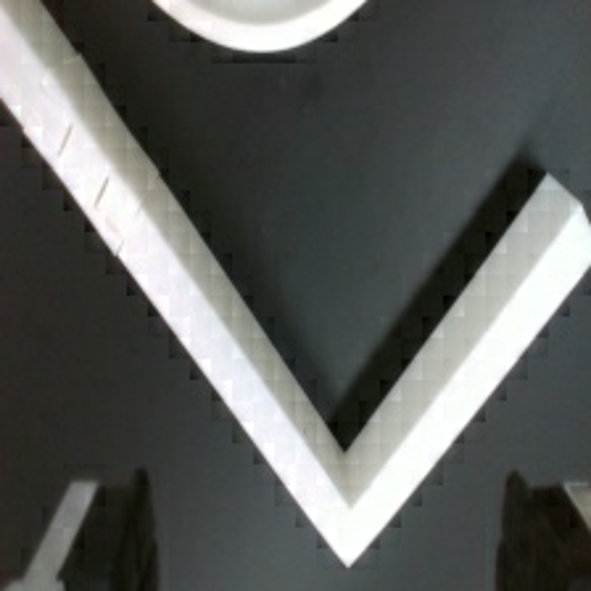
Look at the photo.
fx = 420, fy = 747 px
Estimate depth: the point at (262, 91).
around 21.2 cm
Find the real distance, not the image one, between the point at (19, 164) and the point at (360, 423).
around 20.6 cm
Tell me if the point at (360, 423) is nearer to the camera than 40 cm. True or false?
true
